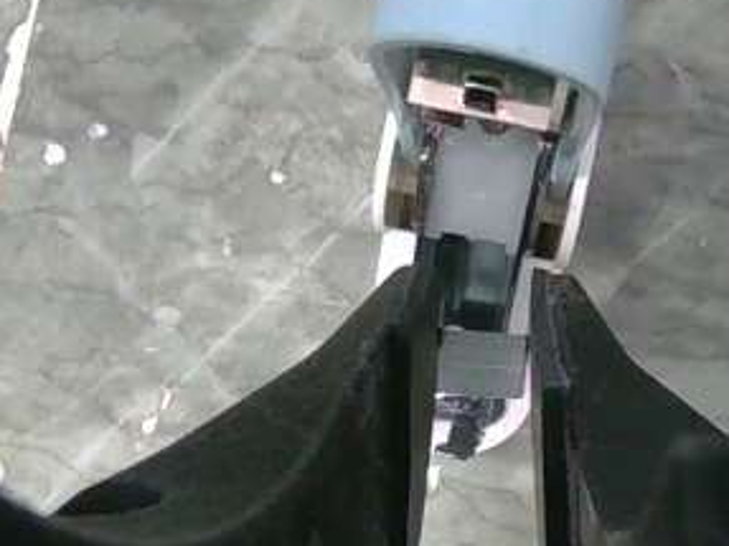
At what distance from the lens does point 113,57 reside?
0.173 meters

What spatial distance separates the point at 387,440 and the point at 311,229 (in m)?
0.070

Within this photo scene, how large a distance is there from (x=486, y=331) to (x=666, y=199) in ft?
0.115

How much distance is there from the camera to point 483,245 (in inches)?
5.77

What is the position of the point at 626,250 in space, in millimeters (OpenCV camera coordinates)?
(41, -4, 169)

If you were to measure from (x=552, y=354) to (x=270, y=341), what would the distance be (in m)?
0.087

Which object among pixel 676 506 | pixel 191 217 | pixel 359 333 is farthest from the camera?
pixel 191 217

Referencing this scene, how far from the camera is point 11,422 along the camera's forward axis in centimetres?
20.7

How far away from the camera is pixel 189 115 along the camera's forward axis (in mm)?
174

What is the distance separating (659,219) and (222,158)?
0.069 m

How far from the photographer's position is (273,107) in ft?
0.559

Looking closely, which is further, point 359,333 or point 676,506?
point 359,333

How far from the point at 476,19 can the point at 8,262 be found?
4.91 inches

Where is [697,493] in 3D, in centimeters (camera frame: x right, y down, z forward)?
(1.0, 0.7, 3.4)

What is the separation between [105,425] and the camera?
0.203 meters

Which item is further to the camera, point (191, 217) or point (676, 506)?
point (191, 217)

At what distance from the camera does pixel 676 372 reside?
176 mm

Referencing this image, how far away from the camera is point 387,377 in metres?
0.115

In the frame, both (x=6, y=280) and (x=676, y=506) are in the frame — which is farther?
(x=6, y=280)

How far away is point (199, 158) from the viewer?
17.7 centimetres

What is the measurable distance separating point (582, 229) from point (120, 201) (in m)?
0.074

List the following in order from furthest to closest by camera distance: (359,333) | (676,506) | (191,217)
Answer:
(191,217) → (359,333) → (676,506)

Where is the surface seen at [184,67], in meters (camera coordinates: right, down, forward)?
(-0.027, -0.031, 0.171)
